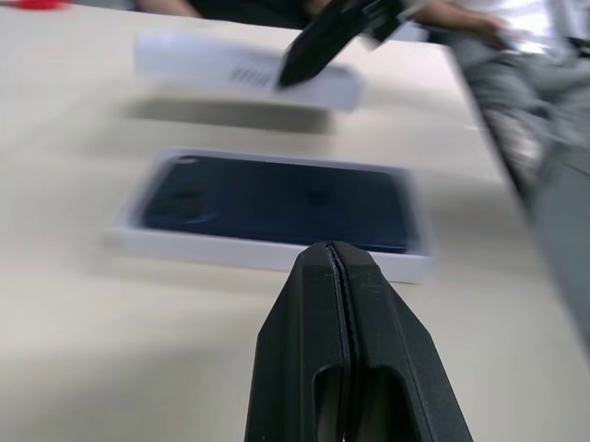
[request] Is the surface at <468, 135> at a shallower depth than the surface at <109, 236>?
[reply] no
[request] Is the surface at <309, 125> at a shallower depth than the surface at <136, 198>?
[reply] no
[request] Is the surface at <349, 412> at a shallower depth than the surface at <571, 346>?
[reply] yes
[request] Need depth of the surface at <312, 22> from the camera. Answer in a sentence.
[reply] The range from the camera to the surface at <312, 22> is 0.26 m.
